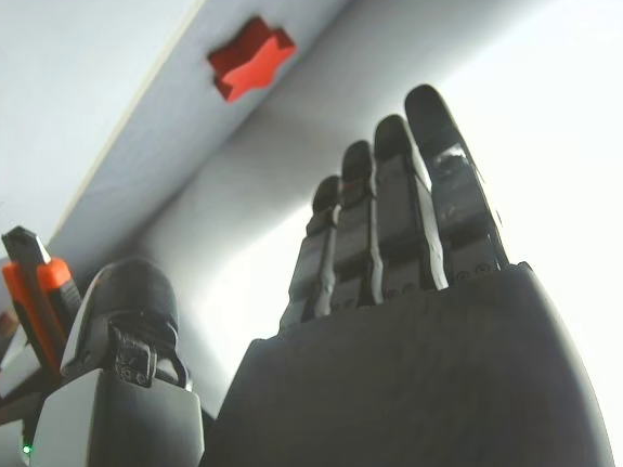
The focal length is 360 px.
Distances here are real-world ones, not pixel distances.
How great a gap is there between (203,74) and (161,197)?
0.20m

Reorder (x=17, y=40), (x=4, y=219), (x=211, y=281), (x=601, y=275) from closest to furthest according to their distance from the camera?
(x=17, y=40)
(x=4, y=219)
(x=601, y=275)
(x=211, y=281)

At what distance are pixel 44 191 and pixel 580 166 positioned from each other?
387mm

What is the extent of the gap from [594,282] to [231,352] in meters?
0.42

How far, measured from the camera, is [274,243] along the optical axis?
1.322 ft

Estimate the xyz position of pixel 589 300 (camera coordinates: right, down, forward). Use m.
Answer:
(0.252, 0.061, 0.308)

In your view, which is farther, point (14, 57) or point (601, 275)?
point (601, 275)

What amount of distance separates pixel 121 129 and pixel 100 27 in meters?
0.09

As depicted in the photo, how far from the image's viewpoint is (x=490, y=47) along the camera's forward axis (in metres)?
0.28

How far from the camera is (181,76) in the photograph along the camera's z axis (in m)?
0.22

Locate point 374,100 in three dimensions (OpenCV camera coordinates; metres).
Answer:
(0.055, -0.117, 0.318)

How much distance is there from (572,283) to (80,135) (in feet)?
1.28

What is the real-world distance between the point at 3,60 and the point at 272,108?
0.25 metres

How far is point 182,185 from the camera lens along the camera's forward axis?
1.357 ft

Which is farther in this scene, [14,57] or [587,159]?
[587,159]

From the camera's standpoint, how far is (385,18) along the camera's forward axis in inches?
11.65

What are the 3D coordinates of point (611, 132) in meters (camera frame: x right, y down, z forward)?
(0.235, -0.079, 0.271)

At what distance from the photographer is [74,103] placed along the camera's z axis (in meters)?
0.17

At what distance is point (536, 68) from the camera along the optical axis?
27.4cm

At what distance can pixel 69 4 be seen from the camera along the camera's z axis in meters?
0.13

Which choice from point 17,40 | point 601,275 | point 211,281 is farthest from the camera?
point 211,281

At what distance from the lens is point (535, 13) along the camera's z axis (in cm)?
26.3

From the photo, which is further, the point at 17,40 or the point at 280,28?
the point at 280,28
